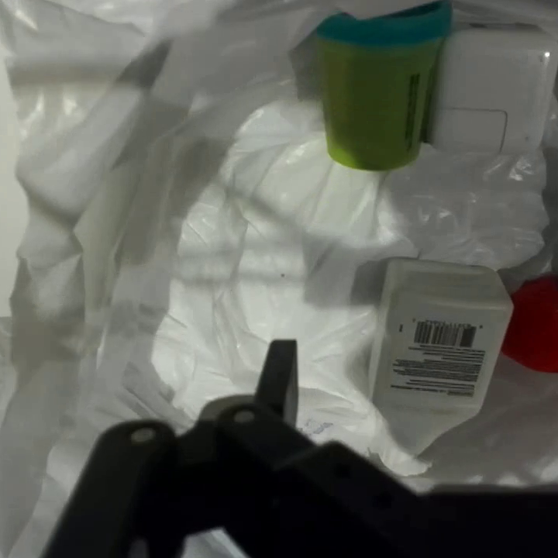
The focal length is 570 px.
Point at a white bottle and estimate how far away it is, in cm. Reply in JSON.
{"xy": [446, 307], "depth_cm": 24.7}
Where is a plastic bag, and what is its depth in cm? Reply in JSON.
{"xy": [129, 67], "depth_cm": 14.3}
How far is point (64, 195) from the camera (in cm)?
14.5
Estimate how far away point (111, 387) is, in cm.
28.2
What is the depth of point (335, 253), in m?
0.268
